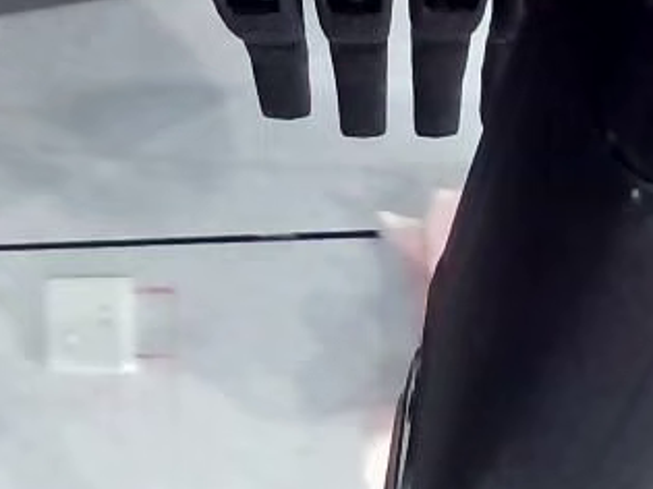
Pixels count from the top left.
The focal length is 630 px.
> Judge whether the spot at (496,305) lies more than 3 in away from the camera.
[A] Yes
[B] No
B
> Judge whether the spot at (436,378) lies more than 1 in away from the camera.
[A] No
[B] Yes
B
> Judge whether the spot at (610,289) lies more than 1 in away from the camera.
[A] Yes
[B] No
A
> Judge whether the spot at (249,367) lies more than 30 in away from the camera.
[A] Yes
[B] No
B
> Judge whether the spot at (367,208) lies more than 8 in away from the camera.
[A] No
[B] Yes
B
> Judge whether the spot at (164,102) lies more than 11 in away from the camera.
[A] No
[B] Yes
B
